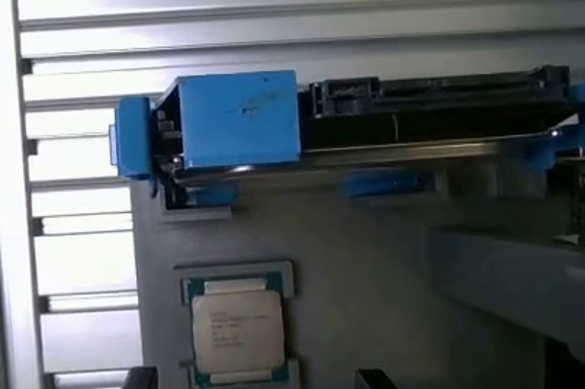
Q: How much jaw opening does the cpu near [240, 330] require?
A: 42mm.
